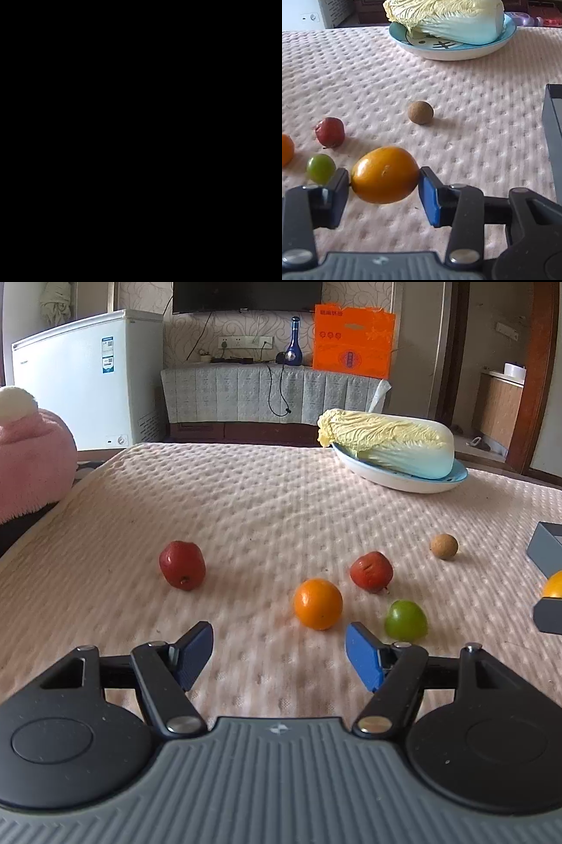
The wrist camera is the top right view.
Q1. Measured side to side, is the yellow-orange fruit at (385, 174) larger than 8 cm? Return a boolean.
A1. false

